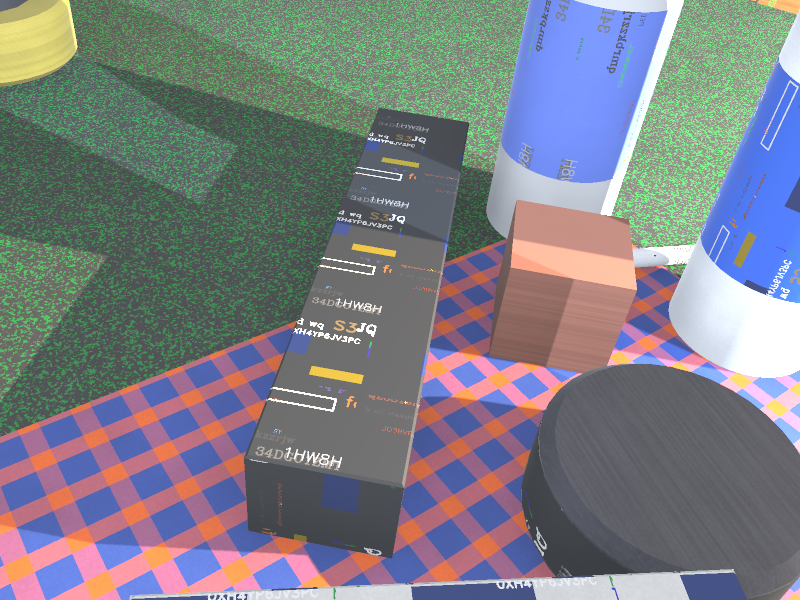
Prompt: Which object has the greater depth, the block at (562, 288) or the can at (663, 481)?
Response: the block

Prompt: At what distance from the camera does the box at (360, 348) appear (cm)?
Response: roughly 24.5 centimeters

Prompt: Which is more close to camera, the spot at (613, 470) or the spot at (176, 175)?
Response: the spot at (613, 470)

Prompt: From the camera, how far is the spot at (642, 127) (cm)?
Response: roughly 46.9 centimeters

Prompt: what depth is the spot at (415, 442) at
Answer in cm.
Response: roughly 26.6 centimeters

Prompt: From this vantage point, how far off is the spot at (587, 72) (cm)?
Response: roughly 29.9 centimeters

